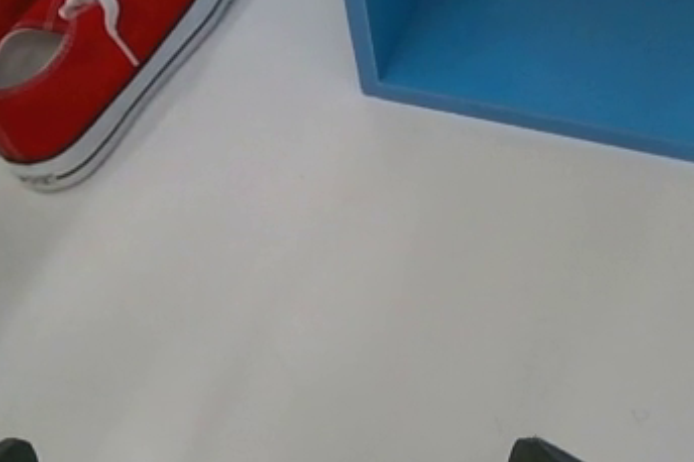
Prompt: Suppose the red shoe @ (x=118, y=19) is slid to the right in the camera's view while the gripper stays still. Relative to the gripper, is the red shoe moving toward it or away from it?
Response: toward it

Prompt: Does a leftward nudge carry the red shoe toward the centre or away from the centre of the image?
Response: away from the centre

